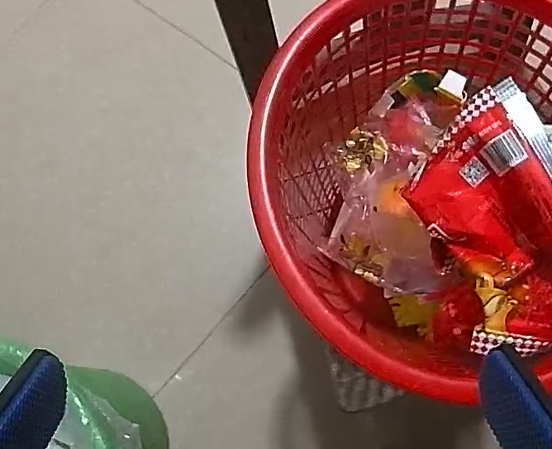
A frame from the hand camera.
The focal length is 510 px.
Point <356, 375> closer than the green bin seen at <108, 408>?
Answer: Yes.
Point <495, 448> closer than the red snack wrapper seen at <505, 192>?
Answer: No.
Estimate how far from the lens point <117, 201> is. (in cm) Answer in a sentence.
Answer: The z-distance from the camera to point <117, 201> is 68.0 centimetres.
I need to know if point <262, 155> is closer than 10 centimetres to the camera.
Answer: No.
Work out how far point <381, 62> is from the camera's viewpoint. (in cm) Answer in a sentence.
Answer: Along the camera's viewing axis, point <381, 62> is 28.3 centimetres out.
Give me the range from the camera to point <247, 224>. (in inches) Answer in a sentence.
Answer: The estimated depth of point <247, 224> from the camera is 25.8 inches.
